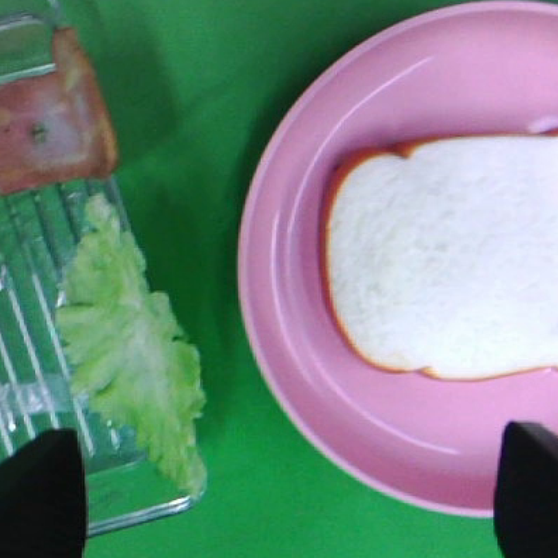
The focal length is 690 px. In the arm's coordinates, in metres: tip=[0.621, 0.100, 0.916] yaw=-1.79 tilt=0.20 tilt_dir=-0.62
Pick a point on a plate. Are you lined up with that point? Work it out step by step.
Plate: pixel (279, 267)
Going straight down, the gripper lands at: (250, 304)
Gap right in the image ≈ 0.013 m
Gap up in the image ≈ 0.012 m
Image right, in the arm's axes = (cos(yaw), sin(yaw)) = (cos(-1.79), sin(-1.79)) = (-0.217, -0.976)
Image up, in the arm's axes = (-sin(yaw), cos(yaw)) = (0.976, -0.217)
Move = gap right * image right + gap up * image up = 0.013 * (-0.217, -0.976) + 0.012 * (0.976, -0.217) = (0.009, -0.015) m
New position = tip + move = (0.621, 0.100) + (0.009, -0.015) = (0.630, 0.085) m
Distance to move = sqrt(0.009^2 + (-0.015)^2) = 0.017 m
Lined up (within 0.02 m)? 0.017 < 0.02, so yes
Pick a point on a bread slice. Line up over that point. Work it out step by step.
Bread slice: pixel (489, 254)
Going straight down, the gripper lands at: (250, 304)
Gap right in the image ≈ 0.095 m
Gap up in the image ≈ 0.020 m
Image right, in the arm's axes = (cos(yaw), sin(yaw)) = (cos(-1.79), sin(-1.79)) = (-0.217, -0.976)
Image up, in the arm's axes = (-sin(yaw), cos(yaw)) = (0.976, -0.217)
Move = gap right * image right + gap up * image up = 0.095 * (-0.217, -0.976) + 0.020 * (0.976, -0.217) = (-0.001, -0.097) m
New position = tip + move = (0.621, 0.100) + (-0.001, -0.097) = (0.620, 0.003) m
Distance to move = sqrt((-0.001)^2 + (-0.097)^2) = 0.097 m
Lined up before the move (within 0.02 m)? 0.097 >= 0.02, so no
